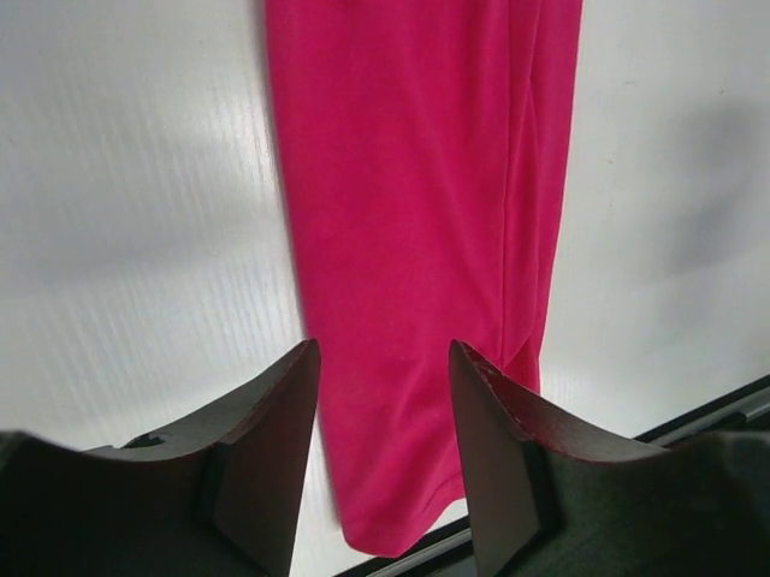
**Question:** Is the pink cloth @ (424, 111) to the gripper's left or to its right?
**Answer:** right

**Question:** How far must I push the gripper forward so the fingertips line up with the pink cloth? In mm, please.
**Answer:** 108

